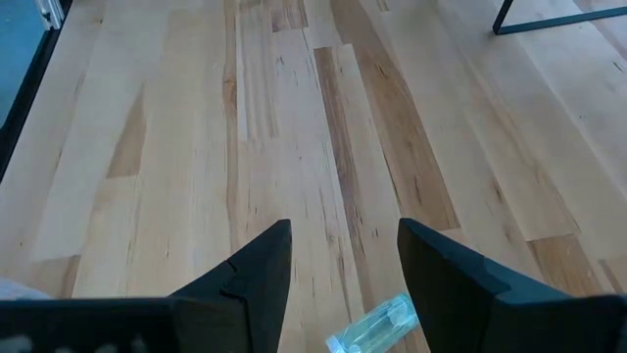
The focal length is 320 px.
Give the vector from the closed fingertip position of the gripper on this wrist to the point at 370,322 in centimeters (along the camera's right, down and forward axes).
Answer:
(2.3, 7.8, 10.1)

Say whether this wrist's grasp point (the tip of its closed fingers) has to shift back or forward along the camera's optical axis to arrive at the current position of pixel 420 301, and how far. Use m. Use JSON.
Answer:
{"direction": "back", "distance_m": 0.021}

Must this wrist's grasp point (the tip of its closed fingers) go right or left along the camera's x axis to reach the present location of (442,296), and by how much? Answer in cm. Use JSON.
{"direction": "right", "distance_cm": 1.9}

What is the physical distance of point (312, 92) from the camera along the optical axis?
32.7 cm

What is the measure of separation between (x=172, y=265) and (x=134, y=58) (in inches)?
10.35

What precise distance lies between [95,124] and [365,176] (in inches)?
11.11

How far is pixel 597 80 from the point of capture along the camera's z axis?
0.311 meters

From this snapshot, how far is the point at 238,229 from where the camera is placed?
0.851ft

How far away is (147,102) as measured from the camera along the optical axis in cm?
33.5

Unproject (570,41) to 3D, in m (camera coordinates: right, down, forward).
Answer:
(0.271, -0.146, 0.339)

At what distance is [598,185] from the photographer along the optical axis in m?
0.258

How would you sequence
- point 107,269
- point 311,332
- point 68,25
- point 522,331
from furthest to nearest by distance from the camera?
1. point 68,25
2. point 107,269
3. point 311,332
4. point 522,331

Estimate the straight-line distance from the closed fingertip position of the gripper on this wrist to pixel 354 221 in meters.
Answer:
0.150

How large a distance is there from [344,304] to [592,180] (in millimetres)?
229

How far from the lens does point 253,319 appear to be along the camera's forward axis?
63mm

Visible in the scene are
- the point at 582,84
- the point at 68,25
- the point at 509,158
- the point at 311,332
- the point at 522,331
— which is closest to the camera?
the point at 522,331

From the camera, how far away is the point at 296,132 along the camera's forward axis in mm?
303

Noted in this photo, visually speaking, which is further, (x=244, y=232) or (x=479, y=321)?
(x=244, y=232)

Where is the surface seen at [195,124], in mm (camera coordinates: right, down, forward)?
(-124, -53, 317)

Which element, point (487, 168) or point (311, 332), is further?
point (487, 168)

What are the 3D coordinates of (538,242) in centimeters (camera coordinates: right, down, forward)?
(16.6, 5.0, 24.0)

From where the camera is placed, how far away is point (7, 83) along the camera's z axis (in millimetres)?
362

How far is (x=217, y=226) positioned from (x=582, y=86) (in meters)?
0.370

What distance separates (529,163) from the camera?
0.895 ft

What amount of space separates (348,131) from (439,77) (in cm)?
11.6

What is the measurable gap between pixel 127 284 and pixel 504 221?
0.298m

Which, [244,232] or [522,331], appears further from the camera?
[244,232]
